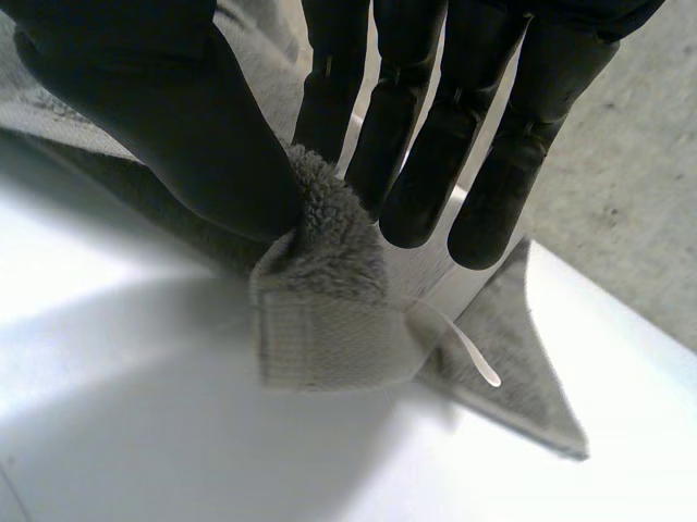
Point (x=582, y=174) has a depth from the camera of 0.494 m.
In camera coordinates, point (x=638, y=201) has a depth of 0.468 m.
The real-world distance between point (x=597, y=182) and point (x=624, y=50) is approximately 0.140 m.
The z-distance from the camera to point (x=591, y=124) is 0.482 m.
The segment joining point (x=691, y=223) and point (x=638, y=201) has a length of 0.052 m.
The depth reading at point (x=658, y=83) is 0.445 m.
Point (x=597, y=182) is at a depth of 0.487 m.
